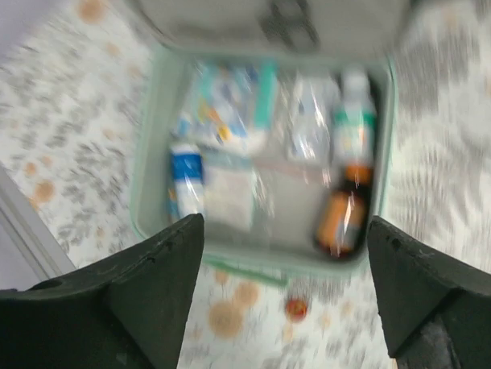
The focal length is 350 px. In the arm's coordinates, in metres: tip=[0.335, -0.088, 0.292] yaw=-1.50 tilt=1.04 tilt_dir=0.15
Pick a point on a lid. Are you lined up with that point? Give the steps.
Lid: at (328, 18)
Going straight down, the gripper lands at: (317, 230)
Error right in the image ≈ 0.019 m
Error up in the image ≈ 0.172 m
Image right, in the arm's axes = (cos(yaw), sin(yaw)) = (cos(-1.50), sin(-1.50)) = (0.071, -0.997)
Image up, in the arm's axes = (-sin(yaw), cos(yaw)) = (0.997, 0.071)
Move = error right × image right + error up × image up = 0.019 × (0.071, -0.997) + 0.172 × (0.997, 0.071) = (0.173, -0.007) m
New position = tip + move = (0.335, -0.088) + (0.173, -0.007) = (0.508, -0.095) m
Length of the move = √(0.173² + (-0.007)²) = 0.173 m
Lined up (within 0.02 m)? 0.173 ≥ 0.02, so no
